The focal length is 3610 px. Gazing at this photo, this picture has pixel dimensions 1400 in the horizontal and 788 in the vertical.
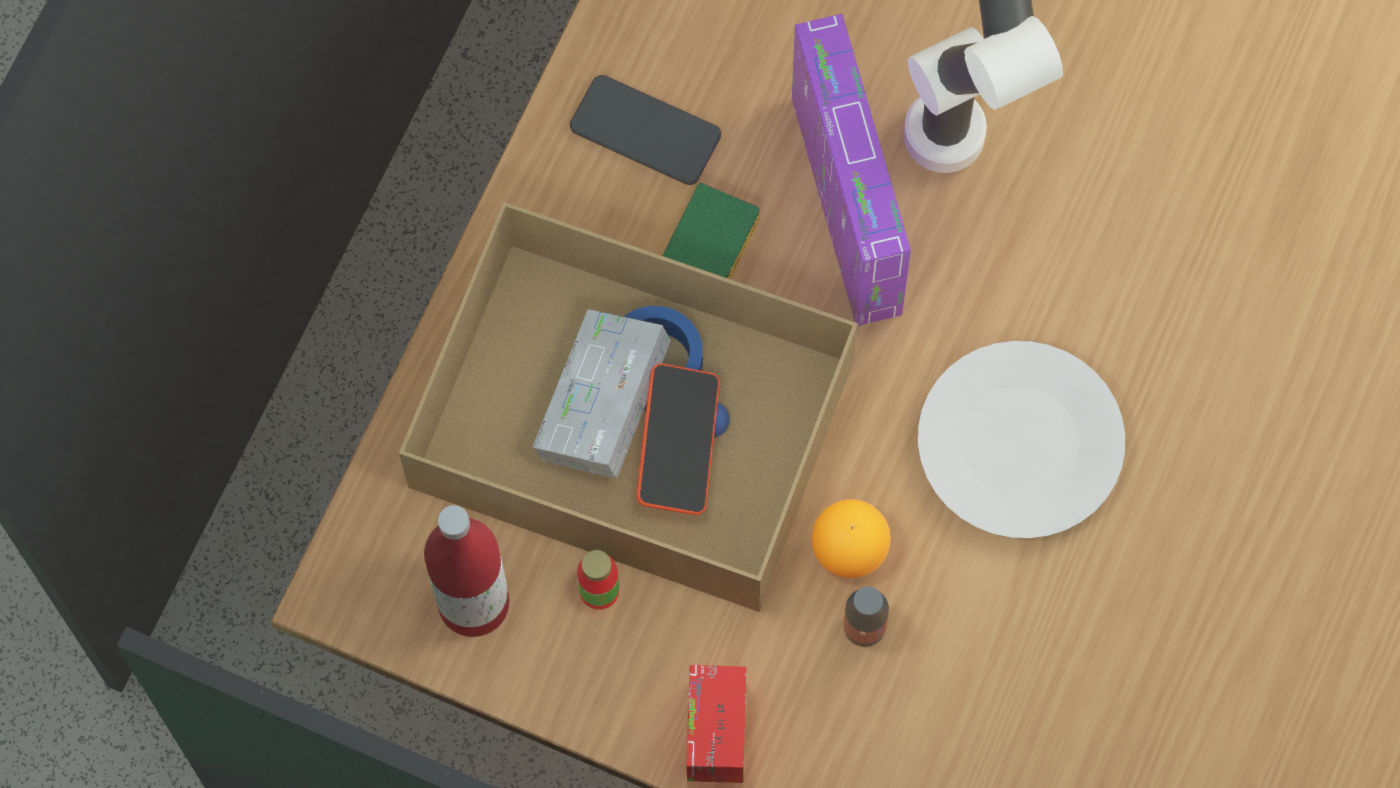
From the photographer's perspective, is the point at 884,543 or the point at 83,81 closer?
the point at 83,81

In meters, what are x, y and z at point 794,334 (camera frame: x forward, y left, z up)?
(3.891, -0.102, 0.064)

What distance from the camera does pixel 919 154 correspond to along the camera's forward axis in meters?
3.959

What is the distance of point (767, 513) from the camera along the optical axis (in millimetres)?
3856

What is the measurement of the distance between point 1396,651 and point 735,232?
836 millimetres

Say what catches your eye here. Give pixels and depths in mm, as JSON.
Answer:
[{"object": "sponge", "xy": [713, 231], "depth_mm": 3931}]

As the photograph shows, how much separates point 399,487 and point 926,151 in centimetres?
68.2

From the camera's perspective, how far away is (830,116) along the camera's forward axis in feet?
12.445

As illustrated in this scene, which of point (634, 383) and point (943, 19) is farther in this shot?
point (943, 19)

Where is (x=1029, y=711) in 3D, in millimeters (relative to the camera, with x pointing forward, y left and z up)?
(3787, -345, -333)

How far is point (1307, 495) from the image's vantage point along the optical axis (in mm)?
3862

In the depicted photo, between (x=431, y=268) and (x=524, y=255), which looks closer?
(x=524, y=255)

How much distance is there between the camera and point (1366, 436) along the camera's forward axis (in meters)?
3.883

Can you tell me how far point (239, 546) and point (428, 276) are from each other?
1.438ft

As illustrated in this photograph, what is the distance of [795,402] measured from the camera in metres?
3.896

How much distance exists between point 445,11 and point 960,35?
1.150 metres

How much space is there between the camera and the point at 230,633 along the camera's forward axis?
461.1cm

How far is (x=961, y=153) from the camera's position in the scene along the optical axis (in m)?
3.954
